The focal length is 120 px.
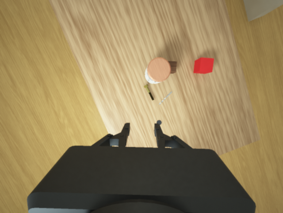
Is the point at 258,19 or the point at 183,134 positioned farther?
the point at 258,19

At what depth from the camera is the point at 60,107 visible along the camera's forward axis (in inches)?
53.66

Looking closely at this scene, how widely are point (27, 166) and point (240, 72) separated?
2189 mm

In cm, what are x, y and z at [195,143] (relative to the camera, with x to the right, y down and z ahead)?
(23.3, 16.0, 51.8)

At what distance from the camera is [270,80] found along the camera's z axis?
4.668 ft

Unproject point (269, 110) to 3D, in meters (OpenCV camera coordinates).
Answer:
(1.583, 0.052, 1.473)

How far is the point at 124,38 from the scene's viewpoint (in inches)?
17.77

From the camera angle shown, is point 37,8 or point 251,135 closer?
point 251,135

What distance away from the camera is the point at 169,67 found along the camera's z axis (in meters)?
0.365

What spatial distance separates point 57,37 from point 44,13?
0.844 feet

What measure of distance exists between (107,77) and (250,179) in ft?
7.269

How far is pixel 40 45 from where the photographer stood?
127.0 centimetres

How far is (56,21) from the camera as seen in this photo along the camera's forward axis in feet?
4.091

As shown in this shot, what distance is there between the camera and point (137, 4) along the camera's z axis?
438mm

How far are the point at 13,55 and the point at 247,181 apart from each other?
3190 mm

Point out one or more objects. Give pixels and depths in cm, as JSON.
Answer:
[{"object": "cube", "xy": [173, 66], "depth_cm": 43.5}, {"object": "coin", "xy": [159, 122], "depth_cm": 49.7}, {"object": "bolt", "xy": [148, 92], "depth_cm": 46.9}, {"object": "can", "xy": [157, 70], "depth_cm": 36.4}]

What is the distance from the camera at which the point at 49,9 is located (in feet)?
4.034

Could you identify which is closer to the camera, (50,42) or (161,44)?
(161,44)
